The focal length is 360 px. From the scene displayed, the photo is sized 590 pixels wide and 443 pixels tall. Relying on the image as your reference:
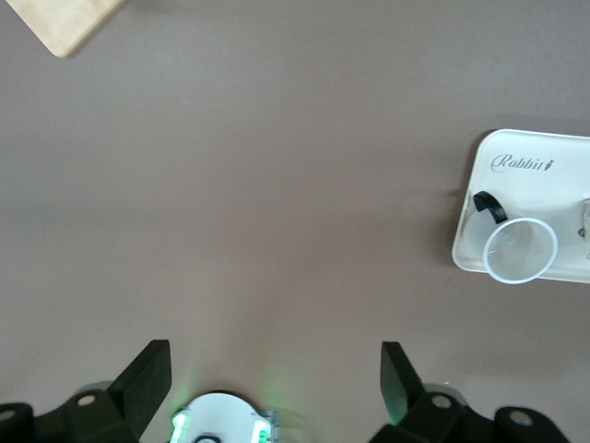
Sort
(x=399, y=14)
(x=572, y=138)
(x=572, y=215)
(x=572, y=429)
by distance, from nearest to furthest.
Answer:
(x=399, y=14) < (x=572, y=138) < (x=572, y=215) < (x=572, y=429)

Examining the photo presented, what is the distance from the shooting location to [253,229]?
57.4cm

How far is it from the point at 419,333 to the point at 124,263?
0.523 metres

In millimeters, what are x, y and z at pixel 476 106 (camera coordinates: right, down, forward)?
(251, -168, 500)

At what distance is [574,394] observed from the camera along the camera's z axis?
0.649 m

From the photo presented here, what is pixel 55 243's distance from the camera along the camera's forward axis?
1.960ft

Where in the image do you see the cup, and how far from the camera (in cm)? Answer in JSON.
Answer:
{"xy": [521, 248], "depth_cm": 53.6}

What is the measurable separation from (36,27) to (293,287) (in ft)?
1.723

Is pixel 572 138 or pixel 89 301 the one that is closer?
pixel 572 138

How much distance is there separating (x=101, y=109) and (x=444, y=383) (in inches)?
29.08

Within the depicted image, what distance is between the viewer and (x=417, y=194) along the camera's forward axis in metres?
0.544

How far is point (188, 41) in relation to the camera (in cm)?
48.9

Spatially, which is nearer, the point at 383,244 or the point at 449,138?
the point at 449,138

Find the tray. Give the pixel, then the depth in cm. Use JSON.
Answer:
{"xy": [516, 176], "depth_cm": 52.7}

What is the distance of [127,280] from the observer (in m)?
0.614

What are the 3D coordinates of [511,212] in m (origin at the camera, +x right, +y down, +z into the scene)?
(0.327, -0.020, 0.544)

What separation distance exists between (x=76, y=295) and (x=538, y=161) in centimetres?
78.6

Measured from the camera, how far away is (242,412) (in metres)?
0.670

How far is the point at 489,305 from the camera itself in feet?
1.967
